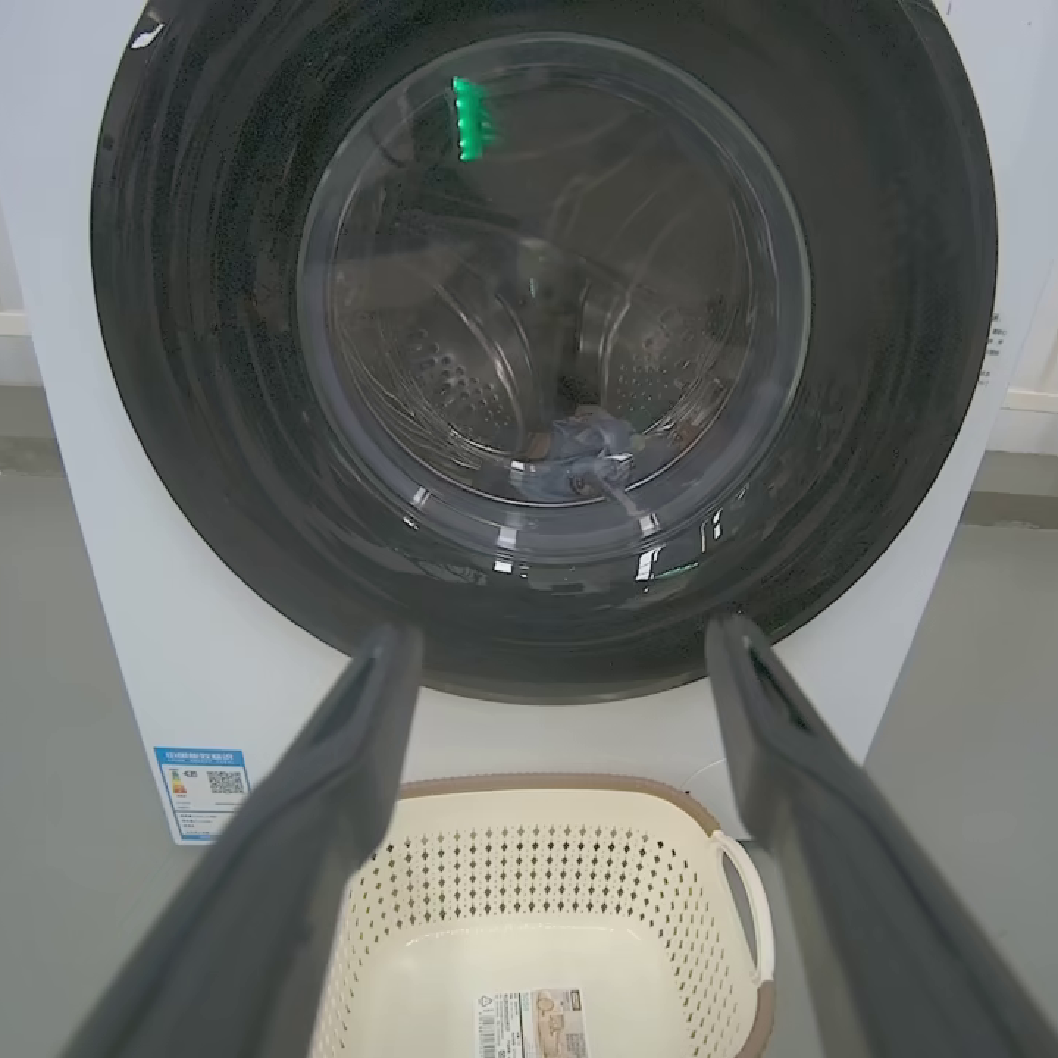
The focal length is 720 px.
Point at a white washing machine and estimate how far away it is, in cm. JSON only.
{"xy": [537, 284], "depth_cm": 41.9}
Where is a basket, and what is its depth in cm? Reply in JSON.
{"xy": [544, 942], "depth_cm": 54.9}
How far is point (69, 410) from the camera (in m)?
0.391
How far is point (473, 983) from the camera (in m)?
0.518
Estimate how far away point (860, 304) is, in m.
0.377
